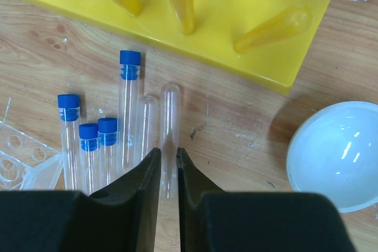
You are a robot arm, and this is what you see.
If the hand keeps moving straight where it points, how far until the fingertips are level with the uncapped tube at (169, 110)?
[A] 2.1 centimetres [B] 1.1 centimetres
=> [A]
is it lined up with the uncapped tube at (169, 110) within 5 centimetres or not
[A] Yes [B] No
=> [A]
